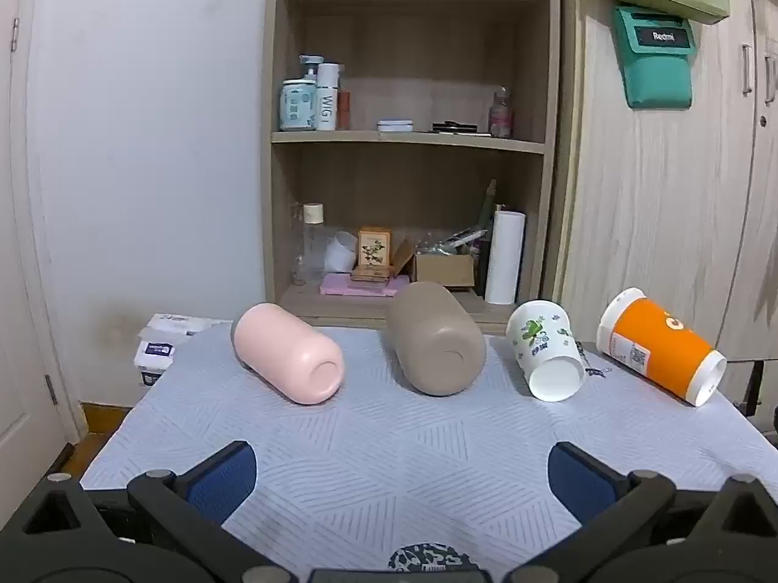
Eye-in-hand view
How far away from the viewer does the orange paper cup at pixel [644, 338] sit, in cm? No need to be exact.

Roughly 42 centimeters from the viewpoint.

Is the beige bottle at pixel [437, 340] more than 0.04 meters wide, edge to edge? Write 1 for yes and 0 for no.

1

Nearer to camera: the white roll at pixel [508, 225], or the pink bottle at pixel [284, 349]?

The pink bottle is closer to the camera.

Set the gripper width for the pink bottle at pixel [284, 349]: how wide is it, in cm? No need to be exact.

Roughly 6 centimeters.

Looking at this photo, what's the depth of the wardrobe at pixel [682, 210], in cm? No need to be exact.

Approximately 67 centimeters.

